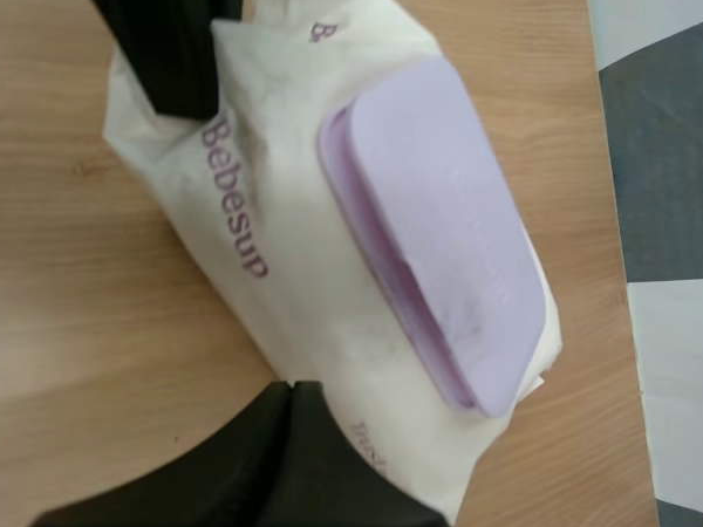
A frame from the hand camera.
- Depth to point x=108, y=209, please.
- 7.1 in.
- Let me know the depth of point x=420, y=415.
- 6.4 in.
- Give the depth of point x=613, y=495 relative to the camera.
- 12.7 in.
